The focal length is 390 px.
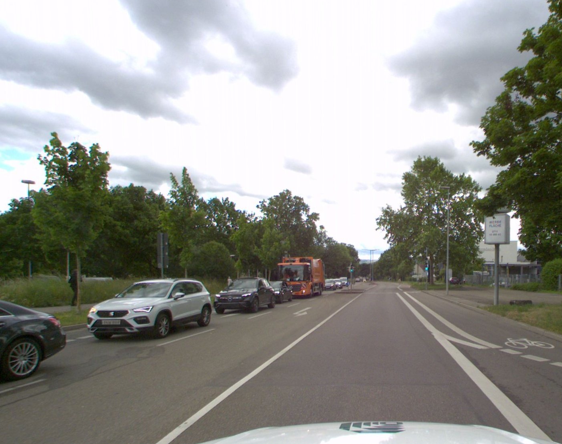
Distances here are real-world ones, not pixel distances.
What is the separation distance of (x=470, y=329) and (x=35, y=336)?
9.63 metres

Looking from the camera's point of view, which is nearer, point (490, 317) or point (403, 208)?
point (490, 317)

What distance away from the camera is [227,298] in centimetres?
1820

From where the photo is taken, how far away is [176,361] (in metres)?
7.52

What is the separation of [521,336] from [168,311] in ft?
30.7

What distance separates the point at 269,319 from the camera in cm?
1494

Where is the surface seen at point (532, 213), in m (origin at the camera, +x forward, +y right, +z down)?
(10.56, 7.58, -0.34)

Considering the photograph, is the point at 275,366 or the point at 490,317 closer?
the point at 275,366

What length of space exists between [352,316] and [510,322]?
19.0 ft

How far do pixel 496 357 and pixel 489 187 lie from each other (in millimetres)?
6942

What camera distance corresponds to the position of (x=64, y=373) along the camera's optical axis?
7.11 m

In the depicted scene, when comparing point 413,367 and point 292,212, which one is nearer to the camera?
point 413,367

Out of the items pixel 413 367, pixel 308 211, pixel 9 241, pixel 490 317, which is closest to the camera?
pixel 413 367

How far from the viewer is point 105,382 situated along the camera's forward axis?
20.2ft

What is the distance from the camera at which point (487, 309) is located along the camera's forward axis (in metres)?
14.0

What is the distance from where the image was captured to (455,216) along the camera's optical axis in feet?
147

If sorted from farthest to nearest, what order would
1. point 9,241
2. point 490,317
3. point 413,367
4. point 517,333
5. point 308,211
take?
point 308,211 > point 9,241 > point 490,317 > point 517,333 > point 413,367

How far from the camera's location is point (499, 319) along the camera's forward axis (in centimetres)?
1143

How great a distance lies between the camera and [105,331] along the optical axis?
10.6 m

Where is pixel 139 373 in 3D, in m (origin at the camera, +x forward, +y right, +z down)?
(6.59, -2.19, 2.42)

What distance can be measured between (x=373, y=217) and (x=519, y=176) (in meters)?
39.5

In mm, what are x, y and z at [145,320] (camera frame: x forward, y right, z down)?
(10634, -3325, 2513)

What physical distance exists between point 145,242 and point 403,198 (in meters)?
30.4
